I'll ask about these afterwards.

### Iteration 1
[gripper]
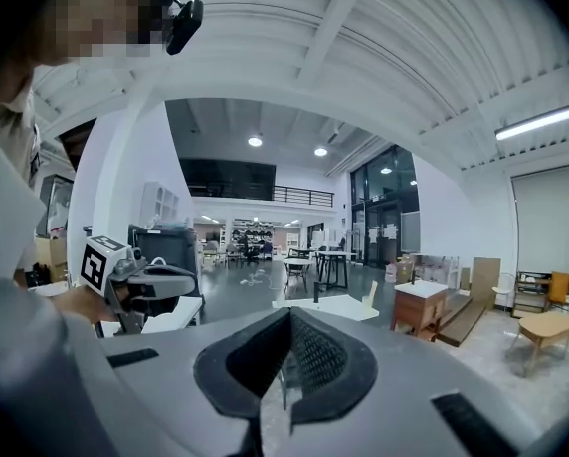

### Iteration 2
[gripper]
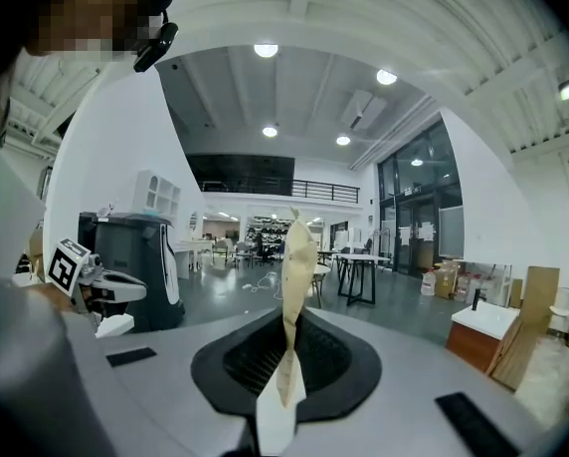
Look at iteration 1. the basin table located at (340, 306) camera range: 1.1 m
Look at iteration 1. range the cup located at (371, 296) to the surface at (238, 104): 7.4 m
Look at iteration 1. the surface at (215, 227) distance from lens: 8.5 m
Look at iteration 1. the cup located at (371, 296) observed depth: 0.9 m
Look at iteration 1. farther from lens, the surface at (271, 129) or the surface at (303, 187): the surface at (303, 187)
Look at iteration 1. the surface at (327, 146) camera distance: 6.8 m
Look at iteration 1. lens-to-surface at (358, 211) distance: 6.5 m
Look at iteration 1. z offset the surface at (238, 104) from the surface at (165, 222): 2.5 m
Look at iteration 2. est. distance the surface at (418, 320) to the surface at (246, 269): 4.1 m
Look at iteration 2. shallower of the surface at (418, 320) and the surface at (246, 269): the surface at (418, 320)
